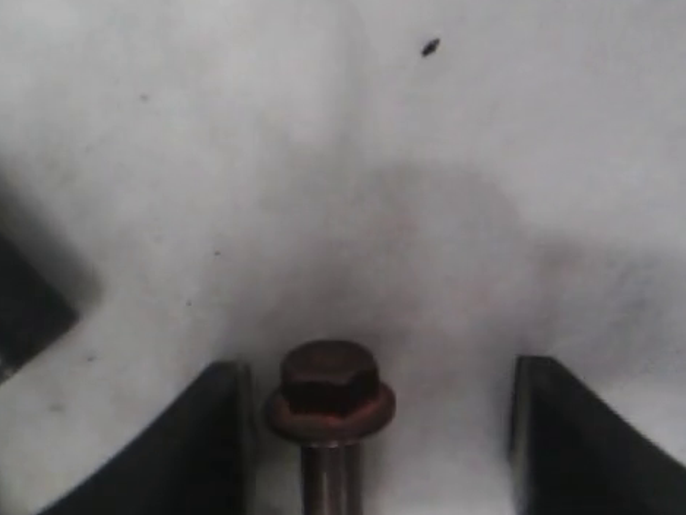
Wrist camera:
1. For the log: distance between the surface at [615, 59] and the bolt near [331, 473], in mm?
roughly 77 mm
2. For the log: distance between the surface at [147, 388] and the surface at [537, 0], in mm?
roughly 87 mm
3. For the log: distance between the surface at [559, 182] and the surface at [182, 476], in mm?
roughly 69 mm
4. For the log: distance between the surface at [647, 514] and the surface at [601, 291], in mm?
roughly 49 mm
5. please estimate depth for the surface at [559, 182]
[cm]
Maybe 11.2 cm.
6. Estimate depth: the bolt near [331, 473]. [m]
The depth is 0.115 m.
